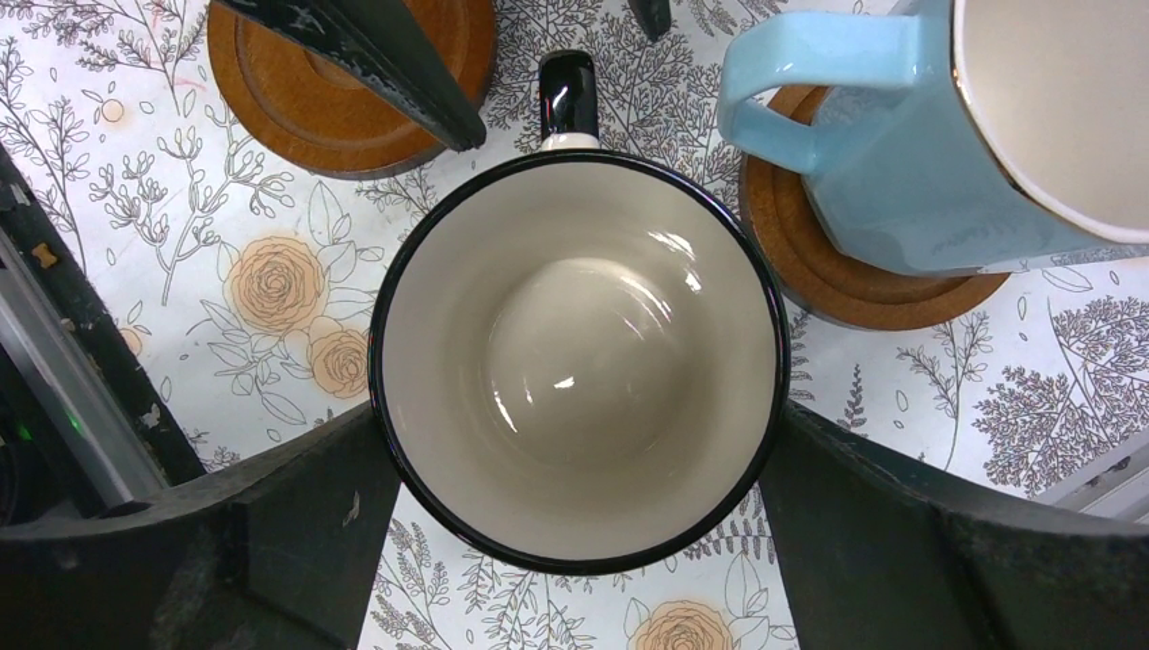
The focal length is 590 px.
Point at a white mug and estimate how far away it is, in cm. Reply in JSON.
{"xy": [580, 348], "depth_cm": 14.7}
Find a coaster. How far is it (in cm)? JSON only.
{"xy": [875, 298], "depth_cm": 21.6}
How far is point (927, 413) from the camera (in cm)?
22.7
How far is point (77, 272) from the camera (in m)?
0.249
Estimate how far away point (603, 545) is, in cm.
12.4
